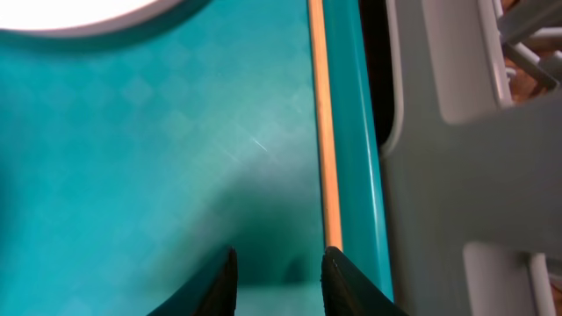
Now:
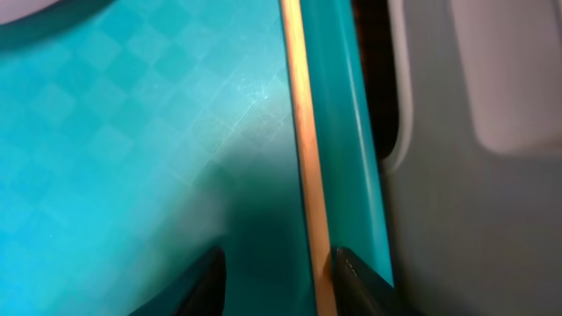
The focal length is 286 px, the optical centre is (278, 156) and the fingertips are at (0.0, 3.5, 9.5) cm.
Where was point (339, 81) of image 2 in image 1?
[351, 88]
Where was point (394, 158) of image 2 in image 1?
[390, 142]
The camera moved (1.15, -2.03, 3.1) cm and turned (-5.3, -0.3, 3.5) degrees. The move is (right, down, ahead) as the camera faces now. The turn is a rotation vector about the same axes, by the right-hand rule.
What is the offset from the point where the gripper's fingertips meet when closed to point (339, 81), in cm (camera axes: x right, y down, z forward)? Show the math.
Same point in image 1: (351, 88)
Lens distortion: small
With the camera's turn undone = (351, 88) rotated by (5.3, 0.3, -3.5) degrees = (349, 55)
Shift in y = 55 - 81 = -26 px
Pixels from centre = 55 - 156 = -101 px
Depth = (focal length * move down - pixels from centre * move ahead) / shift = (286 * (-2.03) - (-101) * 3.1) / (-26) = (-580.58 - (-313.1)) / (-26) = -267.48 / (-26) = 10.3 cm
Right of the camera = (x - centre x) * depth / focal length = (339 - 278) * 10.3 / 286 = 2.2 cm
Down from the camera = (y - centre y) * depth / focal length = (81 - 156) * 10.3 / 286 = -2.7 cm
From the fingertips = (right, down, depth) - fingertips = (2.2, -2.7, 10.3) - (0.0, 3.5, 9.5) = (2.2, -6.2, 0.8) cm
Between the fingers? no
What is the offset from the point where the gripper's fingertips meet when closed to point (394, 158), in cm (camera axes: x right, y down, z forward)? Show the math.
Same point in image 1: (390, 142)
Lens distortion: small
With the camera's turn undone = (390, 142) rotated by (5.3, 0.3, -3.5) degrees = (391, 108)
Shift in y = 108 - 158 = -50 px
Pixels from centre = 108 - 156 = -48 px
Depth = (focal length * move down - pixels from centre * move ahead) / shift = (286 * (-2.03) - (-48) * 3.1) / (-50) = (-580.58 - (-148.8)) / (-50) = -431.78 / (-50) = 8.6 cm
Right of the camera = (x - centre x) * depth / focal length = (394 - 278) * 8.6 / 286 = 3.5 cm
Down from the camera = (y - centre y) * depth / focal length = (158 - 156) * 8.6 / 286 = 0.1 cm
From the fingertips = (right, down, depth) - fingertips = (3.5, 0.1, 8.6) - (0.0, 3.5, 9.5) = (3.5, -3.4, -0.9) cm
Between the fingers? no
